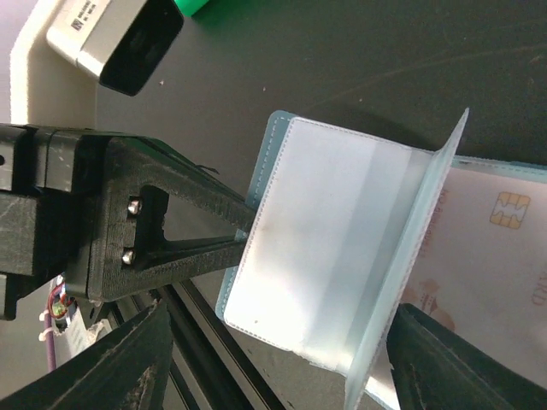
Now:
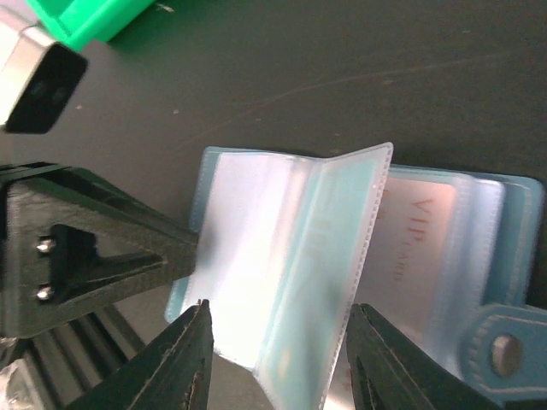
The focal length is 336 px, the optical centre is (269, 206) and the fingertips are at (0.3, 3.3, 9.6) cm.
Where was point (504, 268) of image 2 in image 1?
out of view
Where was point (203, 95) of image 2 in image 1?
[296, 72]
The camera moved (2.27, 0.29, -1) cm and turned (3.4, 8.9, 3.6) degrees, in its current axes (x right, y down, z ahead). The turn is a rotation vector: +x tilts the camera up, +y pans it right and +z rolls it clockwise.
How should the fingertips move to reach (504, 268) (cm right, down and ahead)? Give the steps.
Match in image 1: out of view, so can't triangulate
Estimated depth ≈ 10.6 cm
Right of the camera = (x - centre x) · depth / focal length = (504 - 269) · 10.6 / 336 = 7.4 cm
Down from the camera = (y - centre y) · depth / focal length = (268 - 206) · 10.6 / 336 = 2.0 cm
From the fingertips = (right, down, depth) - fingertips = (7.4, 2.0, 10.6) - (0.3, 3.3, 9.6) = (7.1, -1.3, 1.0) cm
Between the fingers? no
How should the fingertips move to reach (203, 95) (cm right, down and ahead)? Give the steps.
Match in image 1: (296, 72)
Lens distortion: small
With the camera's turn undone = (296, 72) rotated by (-3.4, -8.9, -3.6) degrees = (236, 95)
Disparity in x = 236 - 203 = 33 px
Pixels from centre = 236 - 269 = -33 px
Depth = (focal length · move right - pixels from centre · move ahead) / disparity = (336 · 2.27 - (-33) · (-1)) / 33 = (762.72 - 33) / 33 = 729.72 / 33 = 22.1 cm
Right of the camera = (x - centre x) · depth / focal length = (203 - 269) · 22.1 / 336 = -4.3 cm
Down from the camera = (y - centre y) · depth / focal length = (95 - 206) · 22.1 / 336 = -7.3 cm
From the fingertips = (right, down, depth) - fingertips = (-4.3, -7.3, 22.1) - (0.3, 3.3, 9.6) = (-4.6, -10.6, 12.5) cm
Between the fingers? no
